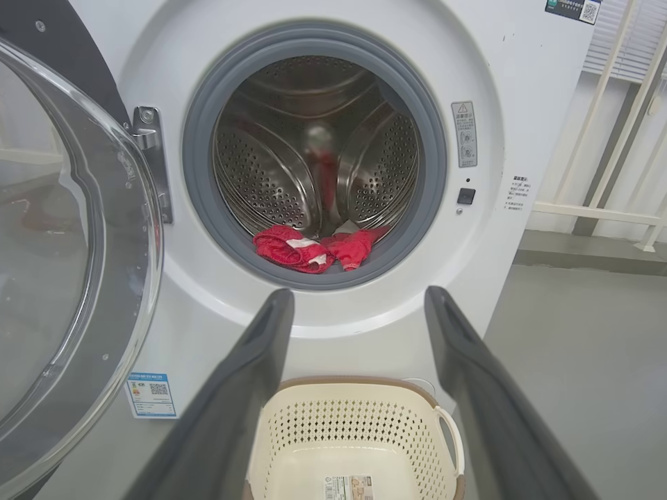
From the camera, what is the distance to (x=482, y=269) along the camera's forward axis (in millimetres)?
467

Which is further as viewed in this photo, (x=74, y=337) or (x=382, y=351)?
(x=382, y=351)

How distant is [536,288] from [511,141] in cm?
87.7

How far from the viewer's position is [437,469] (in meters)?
0.47

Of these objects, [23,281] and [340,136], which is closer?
[23,281]

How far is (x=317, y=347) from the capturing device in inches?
20.54

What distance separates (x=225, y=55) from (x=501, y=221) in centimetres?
38.8

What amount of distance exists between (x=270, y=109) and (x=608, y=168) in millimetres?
1190

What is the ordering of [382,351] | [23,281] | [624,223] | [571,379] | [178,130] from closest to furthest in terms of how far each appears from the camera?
1. [23,281]
2. [178,130]
3. [382,351]
4. [571,379]
5. [624,223]

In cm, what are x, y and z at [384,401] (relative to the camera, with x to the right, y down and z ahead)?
(8.5, 25.0, 55.3)

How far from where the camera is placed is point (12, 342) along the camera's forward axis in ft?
0.91

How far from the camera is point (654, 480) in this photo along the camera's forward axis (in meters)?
0.53

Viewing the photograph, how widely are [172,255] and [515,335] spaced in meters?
0.84

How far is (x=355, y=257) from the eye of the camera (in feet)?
1.62

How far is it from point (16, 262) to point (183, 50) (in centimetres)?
25.1

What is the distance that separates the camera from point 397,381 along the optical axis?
1.778 feet

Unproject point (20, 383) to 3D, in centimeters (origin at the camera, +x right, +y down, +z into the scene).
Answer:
(-25.2, 10.8, 27.8)

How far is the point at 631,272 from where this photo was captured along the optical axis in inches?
46.57

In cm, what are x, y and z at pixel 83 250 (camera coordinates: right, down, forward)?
(-22.4, 0.0, 31.1)

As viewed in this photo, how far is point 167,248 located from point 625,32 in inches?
53.45

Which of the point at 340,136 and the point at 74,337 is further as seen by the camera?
the point at 340,136

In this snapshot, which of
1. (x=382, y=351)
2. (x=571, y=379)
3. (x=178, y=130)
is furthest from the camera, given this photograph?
(x=571, y=379)

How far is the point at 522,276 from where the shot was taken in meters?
1.14
